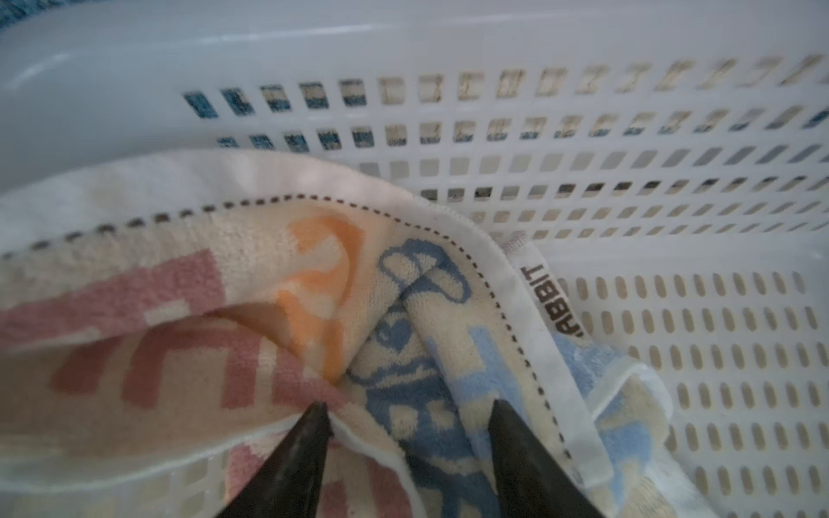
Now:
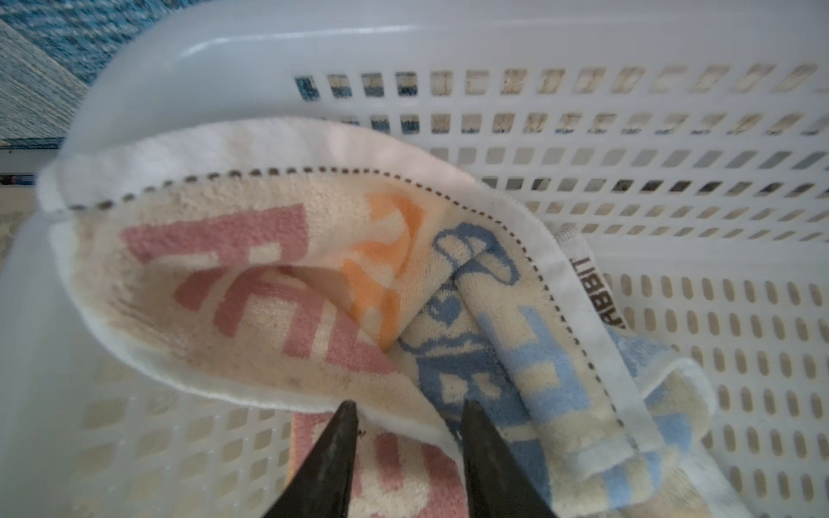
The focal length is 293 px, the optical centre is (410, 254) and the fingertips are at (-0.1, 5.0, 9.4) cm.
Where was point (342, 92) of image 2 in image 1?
[243, 108]
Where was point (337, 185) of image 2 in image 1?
[250, 220]
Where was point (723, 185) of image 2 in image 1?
[662, 184]
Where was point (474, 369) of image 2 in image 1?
[427, 396]
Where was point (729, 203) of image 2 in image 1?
[671, 201]
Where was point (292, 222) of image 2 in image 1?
[198, 273]
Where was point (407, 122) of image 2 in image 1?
[326, 136]
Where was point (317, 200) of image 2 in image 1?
[226, 242]
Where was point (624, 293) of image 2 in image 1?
[580, 298]
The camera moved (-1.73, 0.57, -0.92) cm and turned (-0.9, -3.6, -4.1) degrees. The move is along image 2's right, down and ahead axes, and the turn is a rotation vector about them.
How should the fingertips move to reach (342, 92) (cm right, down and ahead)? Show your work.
Match in image 1: (243, 108)
Lens distortion: small
Corrected for the turn = (243, 108) rotated by (0.9, 3.6, 4.1) degrees = (276, 96)
Shift in x = 276 - 342 = -66 px
Pixels from centre = 276 - 410 = -134 px
Depth = (focal length · move right - pixels from centre · move ahead) / shift = (293 · (-1.73) - (-134) · (-0.92)) / (-66) = (-506.89 - 123.28) / (-66) = -630.17 / (-66) = 9.5 cm
Right of the camera ≈ -2.2 cm
Down from the camera ≈ -5.0 cm
From the fingertips = (right, down, depth) - fingertips = (-2.2, -5.0, 9.5) - (-0.1, 5.0, 9.4) = (-2.1, -10.0, 0.1) cm
If I closed now, would that point be between the fingertips? no
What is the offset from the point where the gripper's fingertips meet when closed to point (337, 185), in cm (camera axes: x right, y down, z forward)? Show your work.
Match in image 1: (250, 220)
Lens distortion: small
Corrected for the turn = (250, 220) rotated by (0.9, 3.6, 4.1) degrees = (276, 206)
Shift in x = 276 - 337 = -61 px
Pixels from centre = 276 - 410 = -134 px
Depth = (focal length · move right - pixels from centre · move ahead) / shift = (293 · (-1.73) - (-134) · (-0.92)) / (-61) = (-506.89 - 123.28) / (-61) = -630.17 / (-61) = 10.3 cm
Right of the camera = (x - centre x) · depth / focal length = (337 - 410) · 10.3 / 293 = -2.6 cm
Down from the camera = (y - centre y) · depth / focal length = (185 - 254) · 10.3 / 293 = -2.4 cm
From the fingertips = (right, down, depth) - fingertips = (-2.6, -2.4, 10.3) - (-0.1, 5.0, 9.4) = (-2.5, -7.4, 0.9) cm
If I closed now, would that point be between the fingertips? no
